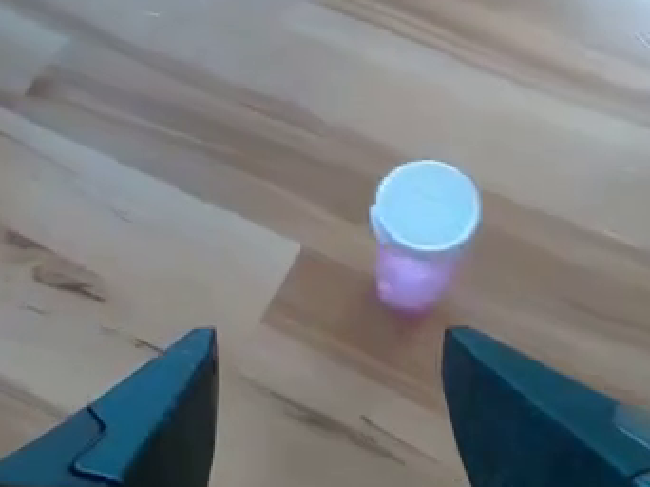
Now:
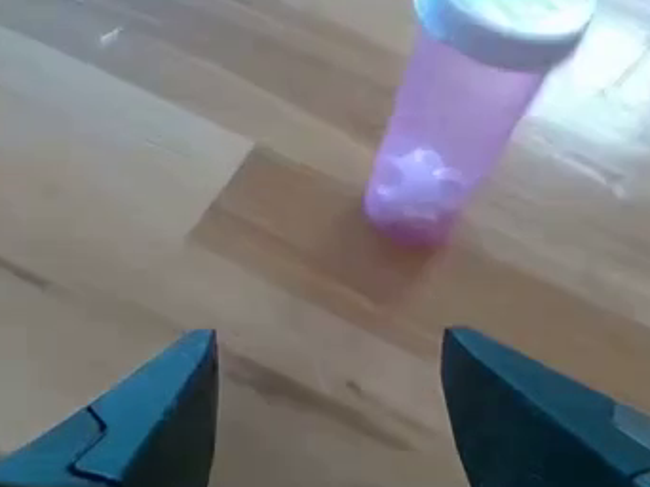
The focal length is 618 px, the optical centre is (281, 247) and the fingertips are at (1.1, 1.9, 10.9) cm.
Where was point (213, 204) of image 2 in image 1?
[276, 295]
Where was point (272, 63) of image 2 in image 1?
[313, 177]
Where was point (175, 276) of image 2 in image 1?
[254, 349]
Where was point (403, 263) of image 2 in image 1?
[404, 330]
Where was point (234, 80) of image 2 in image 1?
[287, 195]
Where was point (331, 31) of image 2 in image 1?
[357, 142]
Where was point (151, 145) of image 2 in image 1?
[233, 253]
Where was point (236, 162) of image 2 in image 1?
[290, 262]
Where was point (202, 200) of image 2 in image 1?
[268, 293]
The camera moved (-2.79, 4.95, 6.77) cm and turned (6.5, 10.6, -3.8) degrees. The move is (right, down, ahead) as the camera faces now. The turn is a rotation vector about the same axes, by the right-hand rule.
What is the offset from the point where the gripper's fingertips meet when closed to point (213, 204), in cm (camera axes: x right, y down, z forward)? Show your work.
In image 1: (276, 295)
Lens distortion: small
Without the rotation = (276, 295) rotated by (-6.5, -10.6, 3.8) degrees = (153, 364)
Parallax in y = 364 − 204 = 160 px
Pixels from centre = 364 − 247 = 117 px
Depth = (focal length × move down − pixels from centre × move ahead) / parallax = (618 × 4.95 − 117 × 6.77) / 160 = (3059.1 − 792.09) / 160 = 2267.01 / 160 = 14.2 cm
Right of the camera = (x − centre x) × depth / focal length = (213 − 281) × 14.2 / 618 = -1.6 cm
Down from the camera = (y − centre y) × depth / focal length = (204 − 247) × 14.2 / 618 = -1.0 cm
From the fingertips = (right, down, depth) − fingertips = (-1.6, -1.0, 14.2) − (1.1, 1.9, 10.9) = (-2.7, -2.9, 3.3) cm
Between the fingers? no
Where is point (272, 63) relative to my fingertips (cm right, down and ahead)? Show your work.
In image 1: (313, 177)
Lens distortion: small
Without the rotation = (313, 177) rotated by (-6.5, -10.6, 3.8) degrees = (201, 246)
Parallax in y = 246 − 63 = 183 px
Pixels from centre = 246 − 247 = -1 px
Depth = (focal length × move down − pixels from centre × move ahead) / parallax = (618 × 4.95 − (-1) × 6.77) / 183 = (3059.1 − (-6.77)) / 183 = 3065.87 / 183 = 16.8 cm
Right of the camera = (x − centre x) × depth / focal length = (272 − 281) × 16.8 / 618 = -0.2 cm
Down from the camera = (y − centre y) × depth / focal length = (63 − 247) × 16.8 / 618 = -5.0 cm
From the fingertips = (right, down, depth) − fingertips = (-0.2, -5.0, 16.8) − (1.1, 1.9, 10.9) = (-1.3, -6.9, 5.9) cm
Between the fingers? no
